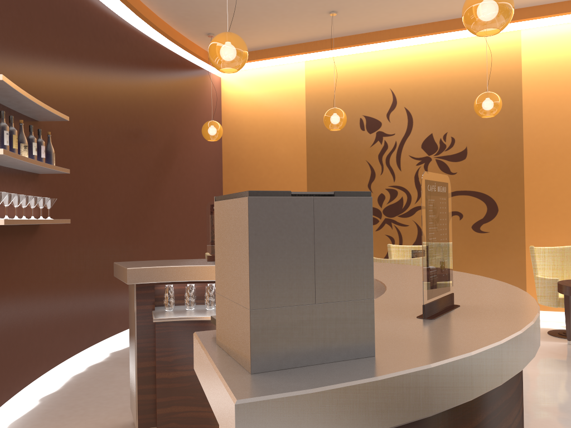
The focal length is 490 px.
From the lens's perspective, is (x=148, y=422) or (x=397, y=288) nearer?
(x=397, y=288)

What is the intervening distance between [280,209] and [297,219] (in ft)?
0.13

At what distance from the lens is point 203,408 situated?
2.90 meters

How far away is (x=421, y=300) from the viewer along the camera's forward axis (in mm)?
1686

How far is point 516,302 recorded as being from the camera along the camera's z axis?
5.29ft

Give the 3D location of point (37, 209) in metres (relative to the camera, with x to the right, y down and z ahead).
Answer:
(-2.07, -0.03, 4.11)

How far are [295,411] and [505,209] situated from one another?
21.8 feet

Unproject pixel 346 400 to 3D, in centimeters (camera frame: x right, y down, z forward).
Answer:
(11, 32, 85)

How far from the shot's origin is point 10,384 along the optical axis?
142 inches

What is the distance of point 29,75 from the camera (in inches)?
158

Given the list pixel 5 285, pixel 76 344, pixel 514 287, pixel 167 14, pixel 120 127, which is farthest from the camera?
pixel 167 14

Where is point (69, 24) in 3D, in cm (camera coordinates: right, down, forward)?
(-209, -183, 477)

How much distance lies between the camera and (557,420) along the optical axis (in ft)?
10.9

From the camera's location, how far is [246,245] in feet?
3.04

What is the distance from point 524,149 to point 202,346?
6591mm

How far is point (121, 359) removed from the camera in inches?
195

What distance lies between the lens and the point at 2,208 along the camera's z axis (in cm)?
354

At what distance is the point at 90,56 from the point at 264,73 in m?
3.45

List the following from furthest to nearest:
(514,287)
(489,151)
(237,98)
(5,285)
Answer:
(237,98) → (489,151) → (5,285) → (514,287)

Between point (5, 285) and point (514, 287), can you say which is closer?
point (514, 287)

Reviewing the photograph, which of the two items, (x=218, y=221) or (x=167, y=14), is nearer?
(x=218, y=221)

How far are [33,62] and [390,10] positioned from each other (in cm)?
427

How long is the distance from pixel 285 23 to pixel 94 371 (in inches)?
190
